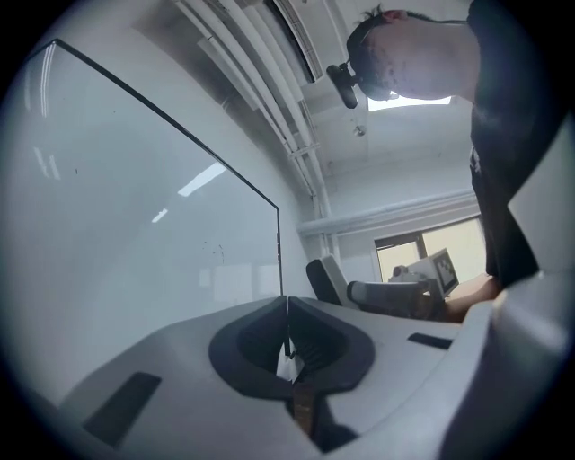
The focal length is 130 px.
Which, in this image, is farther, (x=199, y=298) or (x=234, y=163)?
(x=234, y=163)

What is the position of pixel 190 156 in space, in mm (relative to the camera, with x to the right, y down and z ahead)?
(-305, -231, 342)

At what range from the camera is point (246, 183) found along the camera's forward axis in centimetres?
60.1

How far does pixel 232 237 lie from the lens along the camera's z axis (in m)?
0.453

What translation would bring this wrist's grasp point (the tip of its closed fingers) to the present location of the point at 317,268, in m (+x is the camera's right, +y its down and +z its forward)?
(0.028, -0.007, 0.051)

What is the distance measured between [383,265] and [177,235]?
8.837 ft

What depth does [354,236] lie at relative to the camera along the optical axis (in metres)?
2.246

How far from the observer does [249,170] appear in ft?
3.885

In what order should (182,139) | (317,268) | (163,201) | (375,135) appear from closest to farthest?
(317,268) < (163,201) < (182,139) < (375,135)

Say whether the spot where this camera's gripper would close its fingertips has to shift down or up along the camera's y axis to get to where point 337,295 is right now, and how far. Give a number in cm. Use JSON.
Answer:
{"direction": "down", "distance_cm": 2.2}

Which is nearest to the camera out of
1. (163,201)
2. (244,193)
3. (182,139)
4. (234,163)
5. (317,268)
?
(317,268)

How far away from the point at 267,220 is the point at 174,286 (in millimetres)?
524

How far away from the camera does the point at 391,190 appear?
2.032m

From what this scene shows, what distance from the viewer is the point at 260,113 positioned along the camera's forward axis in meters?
1.411

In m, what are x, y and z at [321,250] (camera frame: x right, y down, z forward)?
(0.556, 0.339, 2.226)

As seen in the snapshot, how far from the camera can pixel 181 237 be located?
0.937 feet

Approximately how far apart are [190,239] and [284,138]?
5.225 feet

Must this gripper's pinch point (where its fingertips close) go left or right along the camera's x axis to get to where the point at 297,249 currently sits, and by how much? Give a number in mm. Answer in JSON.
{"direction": "right", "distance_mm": 135}

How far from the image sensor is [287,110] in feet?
4.343

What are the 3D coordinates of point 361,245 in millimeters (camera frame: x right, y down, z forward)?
(1269, 270, 2165)

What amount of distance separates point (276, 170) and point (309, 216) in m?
1.030

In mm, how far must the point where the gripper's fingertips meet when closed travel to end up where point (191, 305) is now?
315

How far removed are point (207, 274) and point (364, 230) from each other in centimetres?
244.3

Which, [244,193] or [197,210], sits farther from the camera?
[244,193]

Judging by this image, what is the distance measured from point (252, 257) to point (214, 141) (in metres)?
0.888

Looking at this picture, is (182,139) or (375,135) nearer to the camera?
(182,139)

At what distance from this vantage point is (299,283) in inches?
68.79
